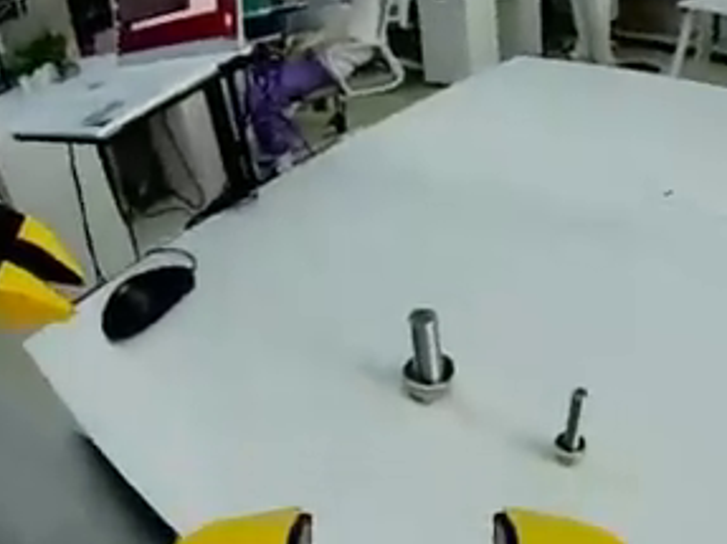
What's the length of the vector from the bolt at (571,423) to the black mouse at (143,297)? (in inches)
Taking depth into account, the bolt at (571,423) and the black mouse at (143,297) are 16.2 inches apart.
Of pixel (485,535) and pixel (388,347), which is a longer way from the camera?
In terms of distance to the camera, between pixel (485,535) and pixel (388,347) the larger belongs to pixel (388,347).
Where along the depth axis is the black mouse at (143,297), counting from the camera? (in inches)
The distance from the camera to the black mouse at (143,297) is 20.0 inches.
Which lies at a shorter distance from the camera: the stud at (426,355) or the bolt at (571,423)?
Weighing the stud at (426,355) against the bolt at (571,423) for camera distance, the nearer is the bolt.
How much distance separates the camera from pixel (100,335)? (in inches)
Pixel (100,335) is at a depth of 19.7 inches.
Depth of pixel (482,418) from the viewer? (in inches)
Pixel (482,418) lies at roughly 13.7 inches from the camera.
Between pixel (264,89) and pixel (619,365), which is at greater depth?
Between pixel (264,89) and pixel (619,365), the object deeper in the scene is pixel (264,89).
